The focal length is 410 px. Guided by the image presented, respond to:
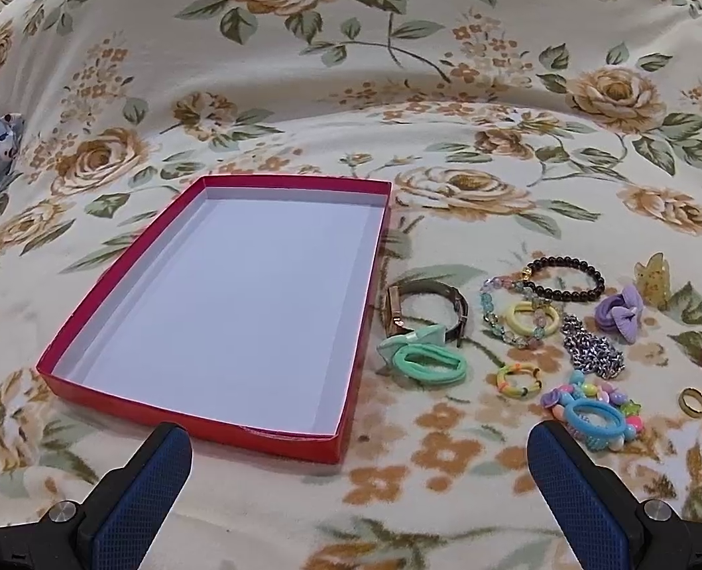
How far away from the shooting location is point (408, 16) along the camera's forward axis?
52.9cm

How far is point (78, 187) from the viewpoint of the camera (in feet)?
1.722

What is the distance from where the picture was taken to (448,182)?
0.427 m

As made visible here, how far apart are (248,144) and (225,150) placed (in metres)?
0.035

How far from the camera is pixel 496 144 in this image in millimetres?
509

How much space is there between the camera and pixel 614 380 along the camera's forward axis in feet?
0.721

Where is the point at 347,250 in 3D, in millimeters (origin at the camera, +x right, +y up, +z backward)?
(-3, 30, -354)

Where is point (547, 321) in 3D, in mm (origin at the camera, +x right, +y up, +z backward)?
(143, -25, -274)

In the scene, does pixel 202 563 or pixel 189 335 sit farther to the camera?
pixel 189 335

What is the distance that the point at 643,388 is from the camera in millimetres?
210

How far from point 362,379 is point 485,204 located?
0.240 m

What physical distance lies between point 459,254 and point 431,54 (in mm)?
394

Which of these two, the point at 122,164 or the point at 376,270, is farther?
the point at 122,164

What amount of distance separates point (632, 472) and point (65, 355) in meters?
0.370

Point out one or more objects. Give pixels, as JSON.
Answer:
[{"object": "mint hair tie", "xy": [425, 362]}]

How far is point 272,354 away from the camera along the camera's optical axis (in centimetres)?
26.3

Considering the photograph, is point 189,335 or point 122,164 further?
point 122,164

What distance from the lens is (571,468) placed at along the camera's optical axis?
0.079 meters
